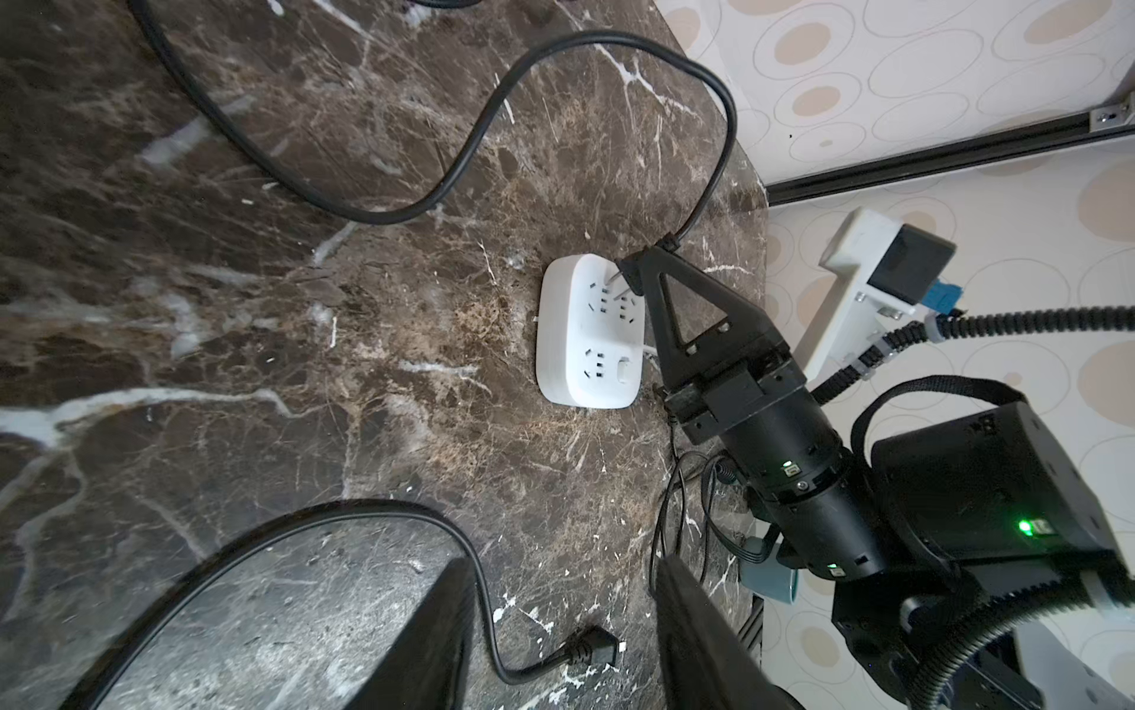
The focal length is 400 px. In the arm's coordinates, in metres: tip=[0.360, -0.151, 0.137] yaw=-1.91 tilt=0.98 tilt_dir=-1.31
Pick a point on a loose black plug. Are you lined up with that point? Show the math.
Loose black plug: at (592, 645)
Going straight down, the gripper lands at: (343, 482)
Error right in the picture ≈ 0.173 m
Error up in the picture ≈ -0.151 m
Picture right, in the arm's axes = (cos(yaw), sin(yaw)) = (cos(-1.91), sin(-1.91)) = (-0.333, -0.943)
Picture up, in the arm's axes = (-sin(yaw), cos(yaw)) = (0.943, -0.333)
Move = error right × picture right + error up × picture up = 0.173 × (-0.333, -0.943) + (-0.151) × (0.943, -0.333) = (-0.200, -0.113) m
New position = tip + move = (0.360, -0.151) + (-0.200, -0.113) = (0.160, -0.264) m
Distance to move = √((-0.200)² + (-0.113)²) = 0.230 m
Lined up (within 0.02 m)? 0.230 ≥ 0.02, so no
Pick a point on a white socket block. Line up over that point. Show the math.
White socket block: at (590, 333)
Going straight down, the gripper lands at: (343, 482)
Error right in the picture ≈ 0.141 m
Error up in the picture ≈ 0.067 m
Picture right, in the arm's axes = (cos(yaw), sin(yaw)) = (cos(-1.91), sin(-1.91)) = (-0.333, -0.943)
Picture up, in the arm's axes = (-sin(yaw), cos(yaw)) = (0.943, -0.333)
Move = error right × picture right + error up × picture up = 0.141 × (-0.333, -0.943) + 0.067 × (0.943, -0.333) = (0.016, -0.155) m
New position = tip + move = (0.360, -0.151) + (0.016, -0.155) = (0.376, -0.306) m
Distance to move = √(0.016² + (-0.155)²) = 0.156 m
Already lined up (within 0.02 m)? 0.156 ≥ 0.02, so no
